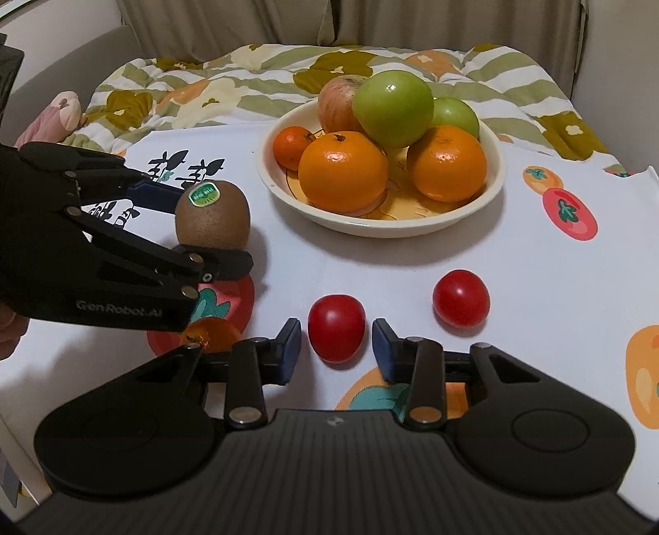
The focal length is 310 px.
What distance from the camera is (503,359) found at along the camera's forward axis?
0.079 m

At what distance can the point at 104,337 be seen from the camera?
179 millimetres

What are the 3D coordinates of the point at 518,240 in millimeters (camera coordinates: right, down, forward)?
(138, -10, 198)

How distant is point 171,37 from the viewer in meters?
1.125

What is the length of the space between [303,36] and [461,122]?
1.117 metres

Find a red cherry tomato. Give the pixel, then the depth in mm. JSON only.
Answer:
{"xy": [337, 327], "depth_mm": 149}

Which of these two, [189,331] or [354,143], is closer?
[189,331]

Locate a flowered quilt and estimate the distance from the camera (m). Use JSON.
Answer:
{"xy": [247, 91], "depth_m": 0.807}

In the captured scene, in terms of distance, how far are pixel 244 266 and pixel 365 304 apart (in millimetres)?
74

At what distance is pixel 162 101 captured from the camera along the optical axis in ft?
2.954

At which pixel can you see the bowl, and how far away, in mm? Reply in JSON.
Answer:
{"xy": [498, 181], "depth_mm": 187}

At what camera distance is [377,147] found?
0.194 m

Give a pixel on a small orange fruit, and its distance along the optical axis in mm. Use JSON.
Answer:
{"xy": [210, 333], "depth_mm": 144}

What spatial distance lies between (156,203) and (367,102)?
6.11 inches

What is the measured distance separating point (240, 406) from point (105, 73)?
1619mm

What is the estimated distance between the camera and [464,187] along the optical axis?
0.630 feet

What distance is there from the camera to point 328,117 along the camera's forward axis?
0.763 feet

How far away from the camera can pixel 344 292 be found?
18.7cm

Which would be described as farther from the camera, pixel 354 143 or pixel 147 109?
pixel 147 109

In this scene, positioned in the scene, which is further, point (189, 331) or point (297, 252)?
point (297, 252)

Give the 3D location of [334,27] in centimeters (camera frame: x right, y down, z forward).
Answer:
(0.6, -90.0, 97.6)
